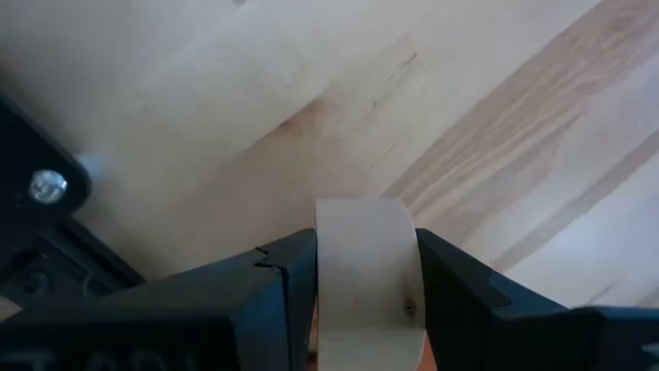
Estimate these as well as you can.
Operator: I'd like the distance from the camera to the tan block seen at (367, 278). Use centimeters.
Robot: 9.0
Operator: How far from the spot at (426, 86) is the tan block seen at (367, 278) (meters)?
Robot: 0.105
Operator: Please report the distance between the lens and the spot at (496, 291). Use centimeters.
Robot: 6.6
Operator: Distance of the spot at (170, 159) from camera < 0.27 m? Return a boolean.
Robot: true
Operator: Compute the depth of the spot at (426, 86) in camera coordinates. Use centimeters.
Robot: 15.7
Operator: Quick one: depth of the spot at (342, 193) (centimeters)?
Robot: 16.1
